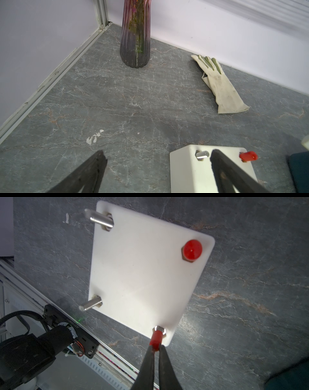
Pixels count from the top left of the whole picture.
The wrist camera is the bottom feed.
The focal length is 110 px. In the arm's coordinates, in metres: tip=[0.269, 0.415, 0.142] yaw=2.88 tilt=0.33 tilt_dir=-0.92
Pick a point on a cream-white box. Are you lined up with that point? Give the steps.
Cream-white box: pixel (141, 272)
Going straight down, the gripper lands at: (160, 336)
Offset right in the image ≈ -0.019 m
Offset up in the image ≈ 0.062 m
Image right, in the arm's axes = (cos(yaw), sin(yaw)) = (cos(2.88), sin(2.88)) = (-0.966, 0.259)
Image up, in the arm's axes = (-sin(yaw), cos(yaw)) = (-0.259, -0.966)
Move = offset right × image right + offset up × image up = -0.019 × (-0.966, 0.259) + 0.062 × (-0.259, -0.966) = (0.002, -0.065) m
Target = tip + move = (0.269, 0.415) + (0.002, -0.065) = (0.271, 0.350) m
Distance to move = √(0.002² + (-0.065)²) = 0.065 m
Lined up (within 0.02 m)? 0.065 ≥ 0.02, so no
